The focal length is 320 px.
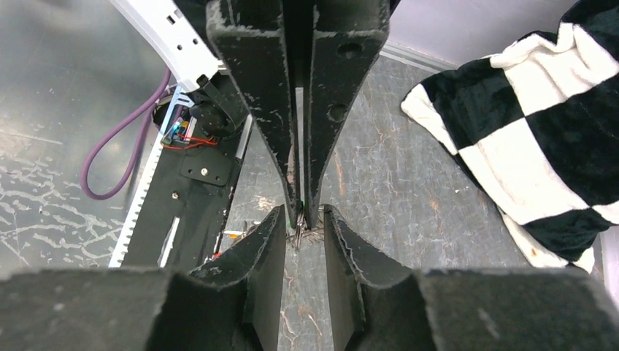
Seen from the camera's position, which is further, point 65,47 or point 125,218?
point 65,47

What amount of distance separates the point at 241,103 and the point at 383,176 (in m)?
0.280

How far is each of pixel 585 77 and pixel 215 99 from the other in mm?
475

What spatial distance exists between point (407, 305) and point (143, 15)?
0.364 m

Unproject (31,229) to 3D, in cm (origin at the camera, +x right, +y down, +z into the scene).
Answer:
(-35.3, 6.7, 40.0)

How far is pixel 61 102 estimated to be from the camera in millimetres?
448

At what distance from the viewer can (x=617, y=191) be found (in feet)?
1.411

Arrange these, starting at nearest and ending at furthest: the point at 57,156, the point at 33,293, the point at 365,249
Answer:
the point at 33,293
the point at 365,249
the point at 57,156

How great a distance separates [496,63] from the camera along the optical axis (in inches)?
20.06

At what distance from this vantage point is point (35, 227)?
40.1cm

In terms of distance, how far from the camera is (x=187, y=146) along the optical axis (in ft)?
1.528

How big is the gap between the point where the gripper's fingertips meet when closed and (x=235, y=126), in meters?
0.254

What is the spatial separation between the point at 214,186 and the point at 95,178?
15.8cm

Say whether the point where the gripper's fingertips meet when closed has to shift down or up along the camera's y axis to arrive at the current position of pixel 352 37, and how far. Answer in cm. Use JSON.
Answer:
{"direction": "up", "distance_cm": 5.5}

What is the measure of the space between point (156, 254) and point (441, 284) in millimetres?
460

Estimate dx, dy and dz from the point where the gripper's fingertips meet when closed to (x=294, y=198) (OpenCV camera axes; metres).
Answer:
(-0.005, -0.006, 0.009)

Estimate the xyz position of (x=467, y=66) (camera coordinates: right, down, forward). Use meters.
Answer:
(0.275, -0.189, 0.541)

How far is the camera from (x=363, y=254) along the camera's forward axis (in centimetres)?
9.0

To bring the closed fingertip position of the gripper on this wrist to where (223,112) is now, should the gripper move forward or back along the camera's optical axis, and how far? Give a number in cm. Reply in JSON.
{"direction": "forward", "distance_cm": 21.9}

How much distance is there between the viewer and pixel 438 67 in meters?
0.655

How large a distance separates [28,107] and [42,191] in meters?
0.123

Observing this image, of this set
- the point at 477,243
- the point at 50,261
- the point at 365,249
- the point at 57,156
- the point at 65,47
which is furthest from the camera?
the point at 477,243

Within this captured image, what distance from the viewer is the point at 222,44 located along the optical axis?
88mm

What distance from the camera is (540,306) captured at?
0.032m

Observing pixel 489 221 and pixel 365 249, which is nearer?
pixel 365 249

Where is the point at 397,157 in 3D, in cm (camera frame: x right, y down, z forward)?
(15.7, -3.3, 55.4)

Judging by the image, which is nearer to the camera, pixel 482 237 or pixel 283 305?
pixel 283 305
